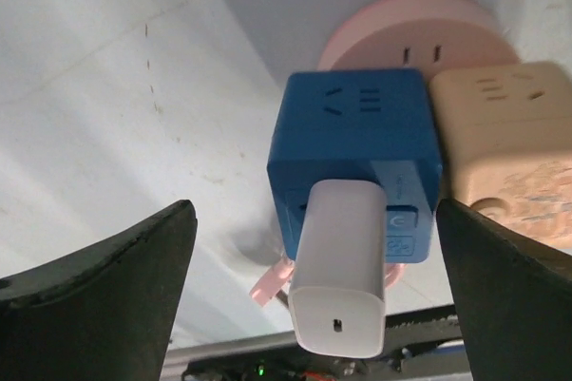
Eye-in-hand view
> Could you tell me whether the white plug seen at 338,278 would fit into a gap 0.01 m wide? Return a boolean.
False
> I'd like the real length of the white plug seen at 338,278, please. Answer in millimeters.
Approximately 55 mm.
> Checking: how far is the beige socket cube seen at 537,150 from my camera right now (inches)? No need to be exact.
It's 5 in away.
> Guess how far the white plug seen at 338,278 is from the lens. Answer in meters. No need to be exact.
Roughly 0.11 m.
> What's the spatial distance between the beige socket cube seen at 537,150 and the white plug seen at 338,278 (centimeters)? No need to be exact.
I'd say 8 cm.
